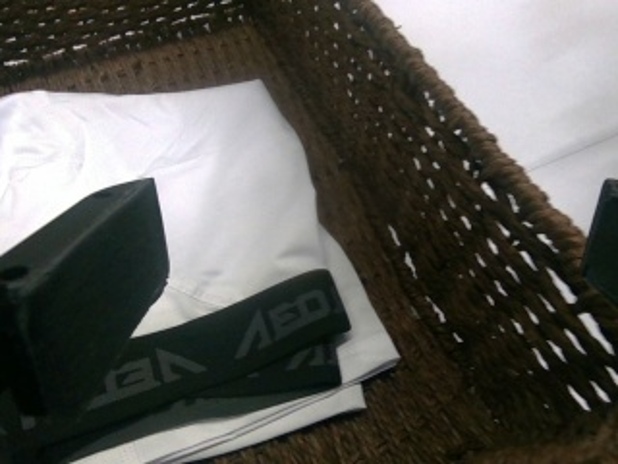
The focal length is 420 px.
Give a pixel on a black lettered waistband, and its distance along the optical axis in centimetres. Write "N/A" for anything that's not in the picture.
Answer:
(236, 339), 20.8 cm
